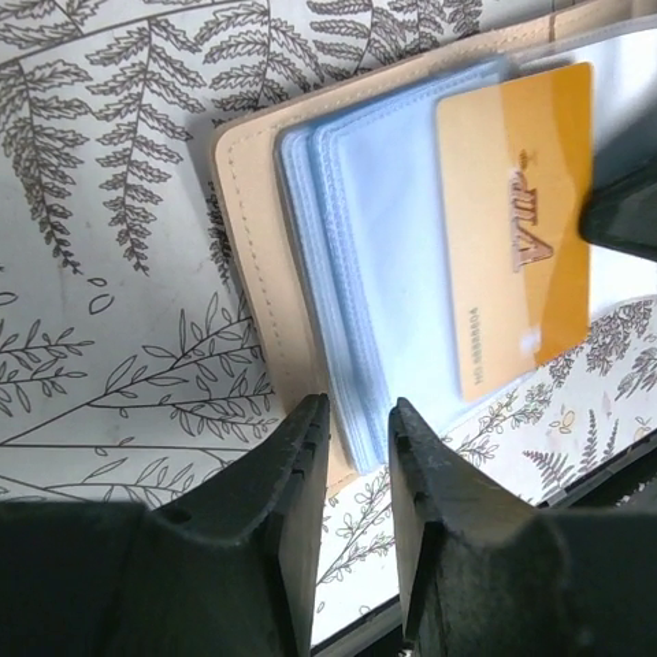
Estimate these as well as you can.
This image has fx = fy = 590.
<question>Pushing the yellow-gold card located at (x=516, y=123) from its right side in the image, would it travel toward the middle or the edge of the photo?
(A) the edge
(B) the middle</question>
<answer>B</answer>
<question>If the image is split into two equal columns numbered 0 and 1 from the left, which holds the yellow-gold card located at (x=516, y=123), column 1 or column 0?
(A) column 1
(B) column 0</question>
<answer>A</answer>
